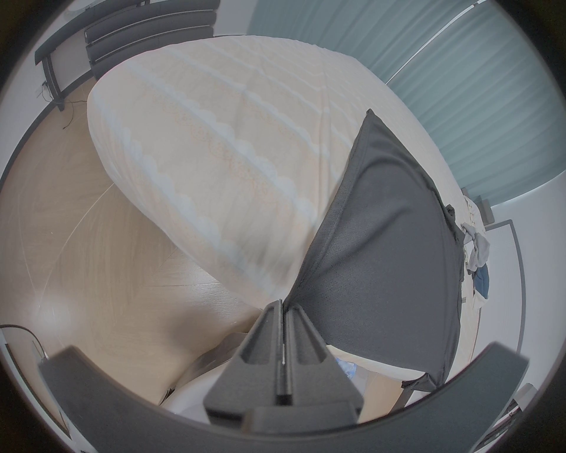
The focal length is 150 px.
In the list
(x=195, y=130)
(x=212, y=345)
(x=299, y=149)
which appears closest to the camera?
(x=195, y=130)

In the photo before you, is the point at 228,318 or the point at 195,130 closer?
the point at 195,130

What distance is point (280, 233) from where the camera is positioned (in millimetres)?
128

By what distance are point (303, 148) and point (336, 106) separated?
167 millimetres

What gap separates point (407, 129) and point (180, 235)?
2.353 feet

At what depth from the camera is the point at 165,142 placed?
0.356 feet

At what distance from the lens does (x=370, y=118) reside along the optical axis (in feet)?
0.776

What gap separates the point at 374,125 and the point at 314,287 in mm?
307

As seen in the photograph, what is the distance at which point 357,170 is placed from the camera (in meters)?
0.179

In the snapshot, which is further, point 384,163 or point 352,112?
point 352,112

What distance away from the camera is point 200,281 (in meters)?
0.451

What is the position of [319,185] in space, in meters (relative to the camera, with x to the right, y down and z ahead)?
(0.039, -0.043, 0.155)

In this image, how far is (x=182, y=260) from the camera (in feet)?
1.469

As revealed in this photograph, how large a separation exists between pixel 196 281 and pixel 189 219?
433 millimetres

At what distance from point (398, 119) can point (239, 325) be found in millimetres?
932

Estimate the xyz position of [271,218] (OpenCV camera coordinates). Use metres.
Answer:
(-0.009, -0.007, 0.128)

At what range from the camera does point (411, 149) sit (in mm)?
334

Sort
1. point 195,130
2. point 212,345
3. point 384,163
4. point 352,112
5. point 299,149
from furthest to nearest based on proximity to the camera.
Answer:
point 212,345 > point 352,112 > point 384,163 > point 299,149 > point 195,130

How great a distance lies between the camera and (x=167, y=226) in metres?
0.130

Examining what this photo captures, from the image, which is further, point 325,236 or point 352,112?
point 352,112

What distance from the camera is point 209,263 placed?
0.126 metres

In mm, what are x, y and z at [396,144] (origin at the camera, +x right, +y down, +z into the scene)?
(240, -170, 247)

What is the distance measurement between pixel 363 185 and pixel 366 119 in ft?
0.547
